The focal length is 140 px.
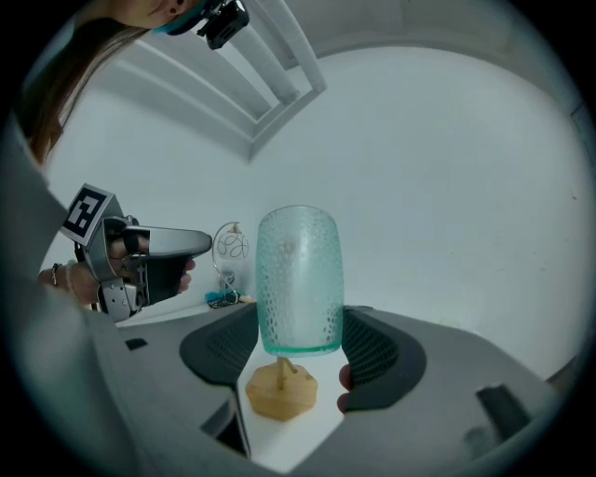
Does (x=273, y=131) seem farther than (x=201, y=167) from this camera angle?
Yes

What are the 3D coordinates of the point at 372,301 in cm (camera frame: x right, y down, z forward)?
(28.0, 25.2, 47.9)

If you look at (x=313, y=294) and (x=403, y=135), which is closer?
(x=313, y=294)

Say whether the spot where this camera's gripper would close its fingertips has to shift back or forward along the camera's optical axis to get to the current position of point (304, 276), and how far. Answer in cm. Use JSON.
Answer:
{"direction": "back", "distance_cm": 2.5}

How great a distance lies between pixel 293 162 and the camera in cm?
66.5

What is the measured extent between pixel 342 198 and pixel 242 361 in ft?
1.895

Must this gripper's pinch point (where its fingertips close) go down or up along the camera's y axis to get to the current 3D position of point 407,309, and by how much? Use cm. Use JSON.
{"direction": "down", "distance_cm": 22.4}

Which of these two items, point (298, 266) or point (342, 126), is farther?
point (342, 126)

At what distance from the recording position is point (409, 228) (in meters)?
0.436

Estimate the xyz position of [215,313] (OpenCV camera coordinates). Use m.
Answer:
(-0.047, 0.043, 0.066)

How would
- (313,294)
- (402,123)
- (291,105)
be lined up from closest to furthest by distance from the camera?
(313,294) < (402,123) < (291,105)

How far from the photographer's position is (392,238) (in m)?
0.462

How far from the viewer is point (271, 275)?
0.283ft

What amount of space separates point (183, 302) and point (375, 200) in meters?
0.905

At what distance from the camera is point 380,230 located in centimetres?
48.3

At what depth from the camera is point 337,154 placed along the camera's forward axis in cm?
56.7

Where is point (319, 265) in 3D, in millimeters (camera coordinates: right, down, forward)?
(13, 19, 86)

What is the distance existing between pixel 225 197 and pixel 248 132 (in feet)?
1.650

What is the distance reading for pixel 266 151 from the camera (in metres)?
0.753

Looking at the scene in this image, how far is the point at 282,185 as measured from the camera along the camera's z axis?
0.686 meters

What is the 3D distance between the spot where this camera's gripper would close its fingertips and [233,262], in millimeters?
717

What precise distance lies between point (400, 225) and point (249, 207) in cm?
75.3

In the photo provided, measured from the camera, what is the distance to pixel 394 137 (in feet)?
1.501

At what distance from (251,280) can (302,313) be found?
2.454 feet

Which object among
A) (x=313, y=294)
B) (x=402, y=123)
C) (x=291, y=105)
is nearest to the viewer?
(x=313, y=294)

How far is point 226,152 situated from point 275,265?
85.3cm

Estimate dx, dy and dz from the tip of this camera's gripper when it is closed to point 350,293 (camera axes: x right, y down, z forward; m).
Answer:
(0.210, 0.173, 0.411)
